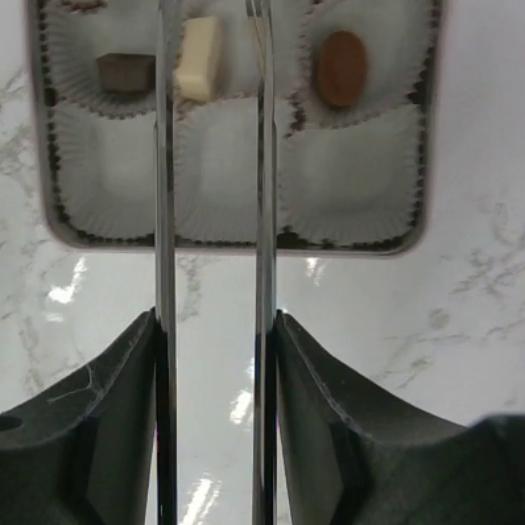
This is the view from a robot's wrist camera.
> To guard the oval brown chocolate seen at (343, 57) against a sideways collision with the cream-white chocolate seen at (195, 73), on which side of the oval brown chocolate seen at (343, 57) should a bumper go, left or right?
left
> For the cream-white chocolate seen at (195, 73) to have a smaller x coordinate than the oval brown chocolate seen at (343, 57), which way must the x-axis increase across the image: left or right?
right
